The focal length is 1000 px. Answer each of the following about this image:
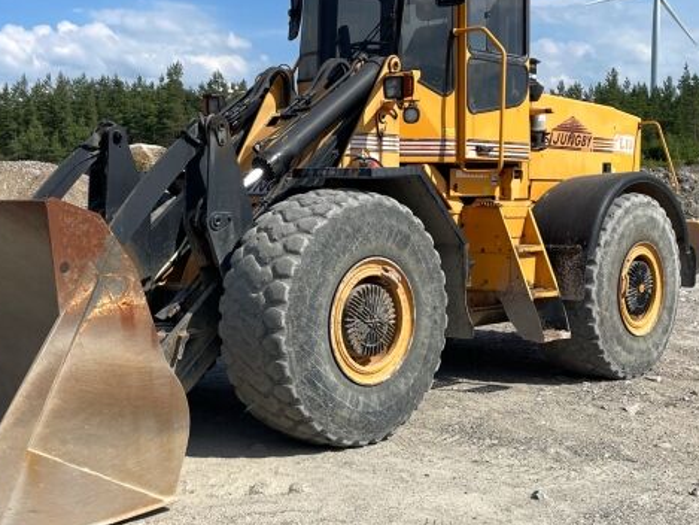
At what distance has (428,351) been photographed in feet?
18.7

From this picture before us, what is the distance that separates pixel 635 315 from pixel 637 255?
0.46 m

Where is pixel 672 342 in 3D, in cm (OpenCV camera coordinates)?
(288, 72, 929)

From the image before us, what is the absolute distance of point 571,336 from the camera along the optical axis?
24.2 feet

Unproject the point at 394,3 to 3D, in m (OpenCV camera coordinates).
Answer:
(0.28, -1.67, 6.58)

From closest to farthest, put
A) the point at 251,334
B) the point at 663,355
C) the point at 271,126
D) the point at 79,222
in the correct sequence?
1. the point at 79,222
2. the point at 251,334
3. the point at 271,126
4. the point at 663,355

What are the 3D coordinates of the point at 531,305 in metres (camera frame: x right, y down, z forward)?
(1.18, 0.28, 6.68)

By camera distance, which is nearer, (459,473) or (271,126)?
(459,473)

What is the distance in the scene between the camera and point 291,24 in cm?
720

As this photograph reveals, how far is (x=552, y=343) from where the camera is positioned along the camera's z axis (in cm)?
760

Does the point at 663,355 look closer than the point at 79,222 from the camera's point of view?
No

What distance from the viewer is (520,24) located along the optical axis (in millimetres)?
7339

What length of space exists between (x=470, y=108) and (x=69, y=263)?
3521 mm

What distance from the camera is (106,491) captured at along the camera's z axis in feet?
13.2

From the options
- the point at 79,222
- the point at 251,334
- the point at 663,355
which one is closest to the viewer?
the point at 79,222

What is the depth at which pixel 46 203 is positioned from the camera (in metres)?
3.94

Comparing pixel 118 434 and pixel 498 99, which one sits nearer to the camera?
pixel 118 434

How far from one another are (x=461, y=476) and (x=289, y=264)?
1.35m

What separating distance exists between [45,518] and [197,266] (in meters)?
2.03

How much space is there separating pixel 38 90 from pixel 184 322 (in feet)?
228

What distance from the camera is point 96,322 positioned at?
404 cm

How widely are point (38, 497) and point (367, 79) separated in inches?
133

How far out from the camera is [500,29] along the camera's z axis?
7.09 m
